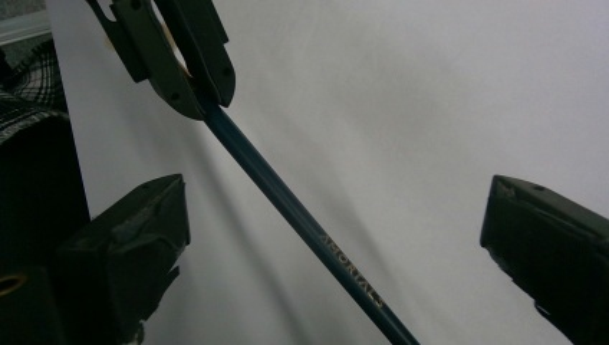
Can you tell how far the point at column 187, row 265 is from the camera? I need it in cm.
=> Approx. 15cm
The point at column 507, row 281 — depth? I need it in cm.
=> Approx. 15cm
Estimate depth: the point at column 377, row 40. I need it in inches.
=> Approx. 8in
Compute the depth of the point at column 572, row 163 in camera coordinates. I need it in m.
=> Approx. 0.17m
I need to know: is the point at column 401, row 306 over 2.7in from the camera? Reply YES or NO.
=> YES
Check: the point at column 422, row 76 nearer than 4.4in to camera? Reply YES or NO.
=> NO
